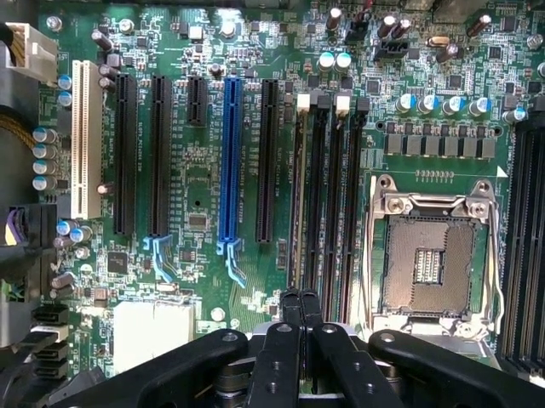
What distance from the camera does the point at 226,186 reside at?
186 mm

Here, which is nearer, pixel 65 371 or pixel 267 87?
pixel 267 87

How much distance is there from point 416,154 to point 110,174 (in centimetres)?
17.4

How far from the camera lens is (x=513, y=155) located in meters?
0.19

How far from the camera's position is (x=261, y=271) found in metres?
0.20

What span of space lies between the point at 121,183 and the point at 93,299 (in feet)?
0.24

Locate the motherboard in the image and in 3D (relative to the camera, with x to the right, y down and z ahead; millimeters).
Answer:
(213,183), at (-34, -14, 194)

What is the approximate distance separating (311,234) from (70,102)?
6.04 inches

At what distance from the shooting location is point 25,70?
0.562ft

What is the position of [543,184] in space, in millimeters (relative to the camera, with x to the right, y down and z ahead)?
(152, -13, 185)

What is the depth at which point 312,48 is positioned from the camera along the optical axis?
187mm

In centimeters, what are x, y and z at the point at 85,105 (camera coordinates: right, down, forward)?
(-10.0, -5.5, 17.7)

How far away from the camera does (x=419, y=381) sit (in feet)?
0.31

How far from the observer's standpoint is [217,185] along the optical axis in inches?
7.63

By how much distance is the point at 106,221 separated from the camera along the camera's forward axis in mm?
196

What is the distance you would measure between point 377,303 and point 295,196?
78mm
